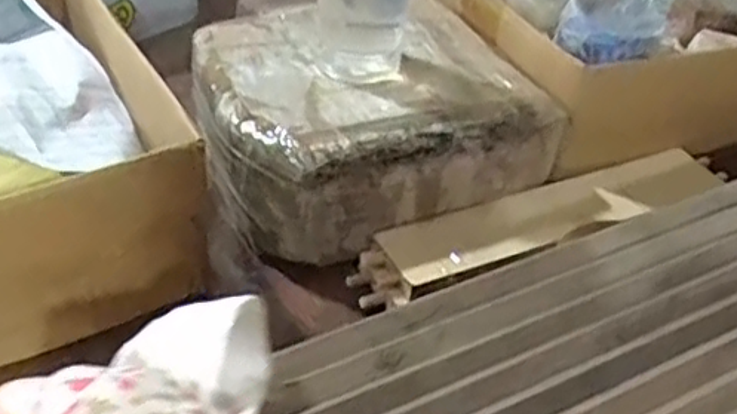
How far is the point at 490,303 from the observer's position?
1.483ft

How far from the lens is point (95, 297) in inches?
19.46

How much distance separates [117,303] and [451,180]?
9.36 inches

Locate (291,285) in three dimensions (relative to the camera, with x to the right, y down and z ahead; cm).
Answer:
(-5.3, 5.4, 56.9)

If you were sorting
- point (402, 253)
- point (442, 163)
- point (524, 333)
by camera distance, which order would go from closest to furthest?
point (524, 333)
point (442, 163)
point (402, 253)

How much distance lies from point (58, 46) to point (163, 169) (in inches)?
7.43

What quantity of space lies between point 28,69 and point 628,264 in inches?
16.03

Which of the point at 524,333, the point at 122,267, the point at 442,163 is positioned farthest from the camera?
the point at 442,163

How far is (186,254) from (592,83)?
30.8 centimetres

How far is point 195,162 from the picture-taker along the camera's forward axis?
1.574 ft

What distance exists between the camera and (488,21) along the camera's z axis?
2.190ft

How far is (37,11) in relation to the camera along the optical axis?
623mm

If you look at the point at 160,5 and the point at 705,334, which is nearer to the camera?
the point at 705,334

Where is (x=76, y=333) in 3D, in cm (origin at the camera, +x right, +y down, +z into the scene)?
(-17.9, 7.7, 50.2)

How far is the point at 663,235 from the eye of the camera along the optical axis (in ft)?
1.618

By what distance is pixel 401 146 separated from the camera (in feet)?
1.776

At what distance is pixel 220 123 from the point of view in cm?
55.2

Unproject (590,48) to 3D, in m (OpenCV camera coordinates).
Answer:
(0.158, -0.113, 0.603)

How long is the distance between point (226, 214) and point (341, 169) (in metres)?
0.134

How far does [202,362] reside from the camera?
351 mm

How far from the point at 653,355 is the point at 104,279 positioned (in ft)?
1.017
